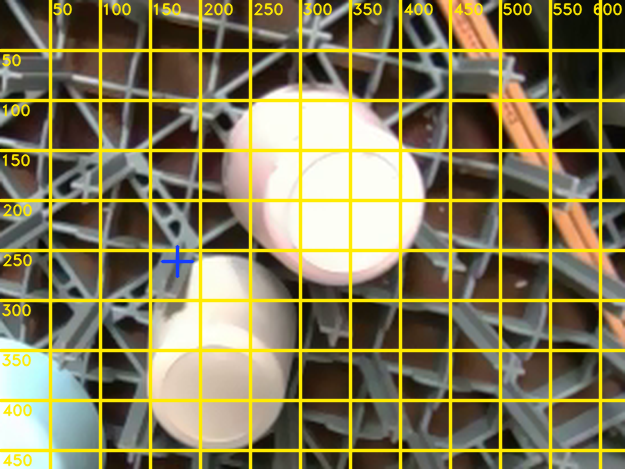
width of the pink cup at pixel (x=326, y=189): 58 mm
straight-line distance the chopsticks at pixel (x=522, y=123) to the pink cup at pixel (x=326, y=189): 148 mm
